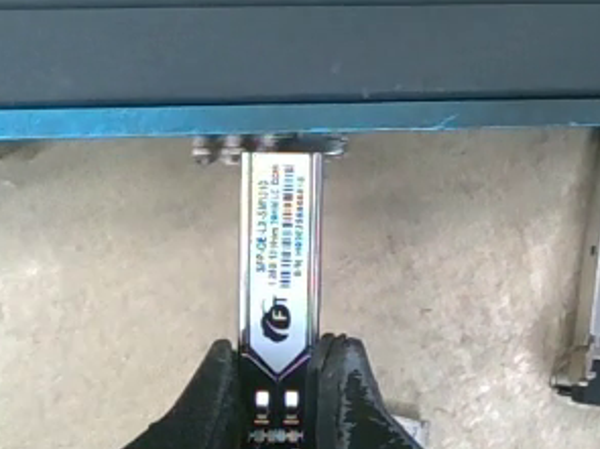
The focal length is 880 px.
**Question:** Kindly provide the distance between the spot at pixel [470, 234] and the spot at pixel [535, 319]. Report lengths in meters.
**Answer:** Around 0.024 m.

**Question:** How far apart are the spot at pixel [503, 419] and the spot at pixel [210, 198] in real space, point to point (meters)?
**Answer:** Around 0.081 m.

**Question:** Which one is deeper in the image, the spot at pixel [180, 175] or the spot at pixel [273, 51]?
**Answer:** The spot at pixel [180, 175].

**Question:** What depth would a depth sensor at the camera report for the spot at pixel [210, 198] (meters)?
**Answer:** Around 0.185 m.

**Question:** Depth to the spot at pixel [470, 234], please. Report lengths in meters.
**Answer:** Around 0.189 m.

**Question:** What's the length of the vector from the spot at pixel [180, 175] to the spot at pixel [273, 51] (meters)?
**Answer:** Around 0.051 m.

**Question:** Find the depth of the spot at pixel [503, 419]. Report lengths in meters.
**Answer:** Around 0.192 m.

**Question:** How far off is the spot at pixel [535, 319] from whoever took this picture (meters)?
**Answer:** Around 0.191 m.

